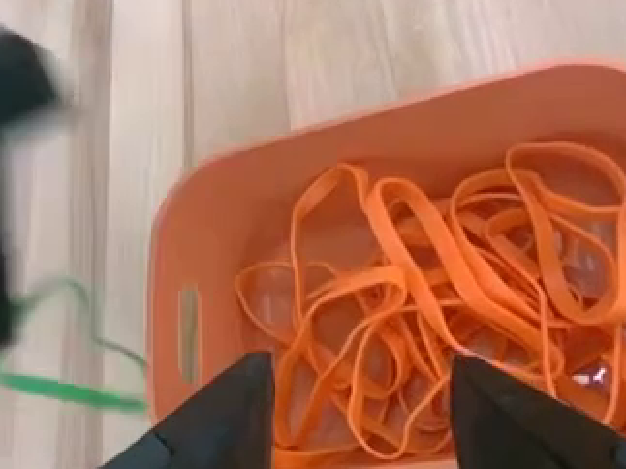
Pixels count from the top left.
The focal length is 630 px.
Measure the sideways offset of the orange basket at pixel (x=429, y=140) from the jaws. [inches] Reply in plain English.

The horizontal offset in the image from the tool tip to the orange basket at pixel (x=429, y=140) is 1.1 in right.

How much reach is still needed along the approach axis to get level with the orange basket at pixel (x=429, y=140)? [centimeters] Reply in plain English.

The approach-axis offset between the TCP and the orange basket at pixel (x=429, y=140) is 10.2 cm.

